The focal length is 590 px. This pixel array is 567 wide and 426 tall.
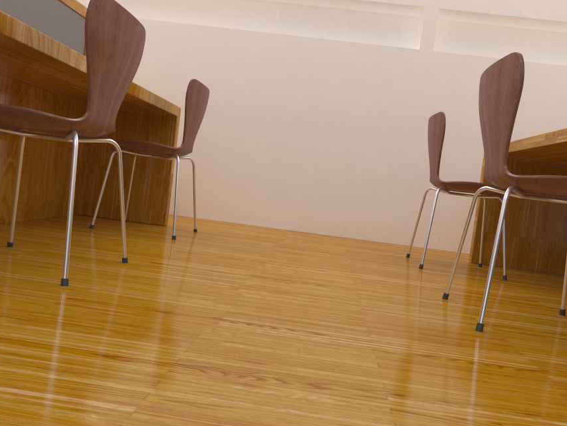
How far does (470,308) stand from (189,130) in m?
1.45

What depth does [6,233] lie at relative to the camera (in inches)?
80.8

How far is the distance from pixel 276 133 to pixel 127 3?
54.2 inches

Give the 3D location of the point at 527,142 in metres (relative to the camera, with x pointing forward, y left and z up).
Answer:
(2.41, -1.01, 0.29)

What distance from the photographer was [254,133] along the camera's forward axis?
3.69 metres

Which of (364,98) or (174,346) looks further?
(364,98)

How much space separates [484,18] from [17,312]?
3410 millimetres

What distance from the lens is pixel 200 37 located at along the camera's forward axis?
3.68m

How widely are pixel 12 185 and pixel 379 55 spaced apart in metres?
2.27

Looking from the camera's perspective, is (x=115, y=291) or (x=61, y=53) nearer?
(x=115, y=291)

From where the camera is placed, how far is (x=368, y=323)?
136 cm

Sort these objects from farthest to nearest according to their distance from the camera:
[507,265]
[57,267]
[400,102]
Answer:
[400,102] → [507,265] → [57,267]

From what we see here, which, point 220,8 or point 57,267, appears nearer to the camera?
point 57,267

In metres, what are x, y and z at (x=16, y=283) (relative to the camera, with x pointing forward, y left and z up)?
(1.32, 0.60, -0.16)

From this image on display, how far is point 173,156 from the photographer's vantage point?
2.56 metres

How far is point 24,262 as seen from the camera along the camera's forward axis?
5.15 ft

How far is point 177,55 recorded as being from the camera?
146 inches

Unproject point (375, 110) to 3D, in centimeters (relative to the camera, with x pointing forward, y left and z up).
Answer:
(363, -57, 63)

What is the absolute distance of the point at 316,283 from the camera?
6.00ft

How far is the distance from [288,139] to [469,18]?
1374 mm

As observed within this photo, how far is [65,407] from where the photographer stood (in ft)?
2.31

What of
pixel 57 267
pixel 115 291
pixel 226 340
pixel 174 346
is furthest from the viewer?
pixel 57 267

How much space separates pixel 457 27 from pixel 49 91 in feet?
8.42
